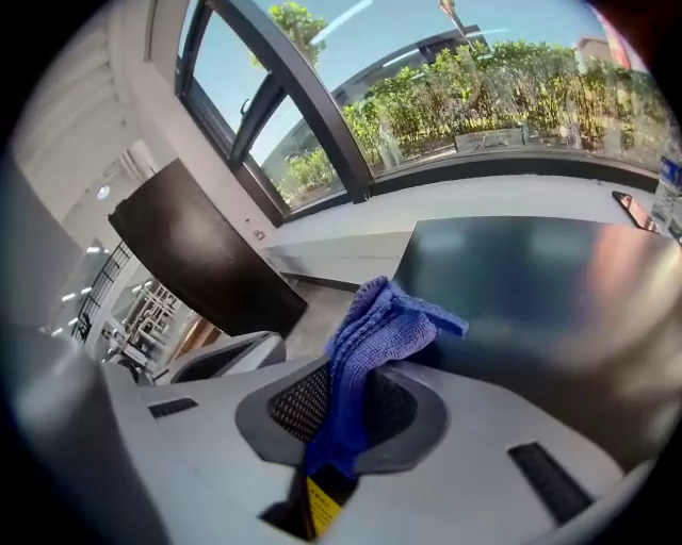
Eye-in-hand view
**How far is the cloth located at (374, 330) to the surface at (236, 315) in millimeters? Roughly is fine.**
About 874 millimeters, straight-line.

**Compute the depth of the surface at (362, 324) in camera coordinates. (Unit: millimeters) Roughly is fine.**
The surface at (362, 324) sits about 91 millimeters away.

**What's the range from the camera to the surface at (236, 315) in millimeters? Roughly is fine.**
Close to 720 millimeters.

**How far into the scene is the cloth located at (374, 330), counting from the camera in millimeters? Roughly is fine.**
It's about 84 millimeters away.

